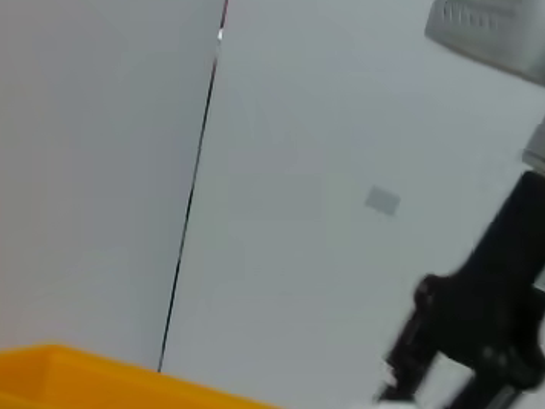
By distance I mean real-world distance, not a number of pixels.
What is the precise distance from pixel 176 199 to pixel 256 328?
0.150 meters

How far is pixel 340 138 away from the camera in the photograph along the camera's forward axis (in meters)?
0.898

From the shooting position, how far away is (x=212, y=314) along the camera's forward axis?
3.060ft

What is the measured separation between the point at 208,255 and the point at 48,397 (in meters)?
0.341

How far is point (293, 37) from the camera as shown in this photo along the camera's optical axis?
91.8 centimetres

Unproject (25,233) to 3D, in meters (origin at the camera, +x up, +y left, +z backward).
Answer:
(-0.022, 0.189, -0.703)

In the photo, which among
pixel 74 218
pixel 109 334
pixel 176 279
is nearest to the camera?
pixel 74 218

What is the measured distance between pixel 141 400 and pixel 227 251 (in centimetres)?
34.9

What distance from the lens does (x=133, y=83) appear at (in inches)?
31.89

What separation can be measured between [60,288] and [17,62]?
0.199 m

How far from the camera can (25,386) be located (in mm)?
597

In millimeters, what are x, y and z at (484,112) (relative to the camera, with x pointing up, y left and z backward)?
(82, -190, -856)

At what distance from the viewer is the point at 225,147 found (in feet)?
3.070

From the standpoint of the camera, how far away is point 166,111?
0.871 meters

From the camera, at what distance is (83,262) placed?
0.785 meters

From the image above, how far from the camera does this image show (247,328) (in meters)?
0.920

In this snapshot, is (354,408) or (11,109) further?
(354,408)

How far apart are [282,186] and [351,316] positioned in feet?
0.469

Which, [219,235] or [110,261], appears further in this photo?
[219,235]

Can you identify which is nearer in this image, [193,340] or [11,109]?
[11,109]

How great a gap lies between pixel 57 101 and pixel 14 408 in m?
0.297

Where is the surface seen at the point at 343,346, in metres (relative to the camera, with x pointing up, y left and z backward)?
(-0.135, -0.067, -0.887)

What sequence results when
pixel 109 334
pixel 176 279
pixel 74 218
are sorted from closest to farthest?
1. pixel 74 218
2. pixel 109 334
3. pixel 176 279
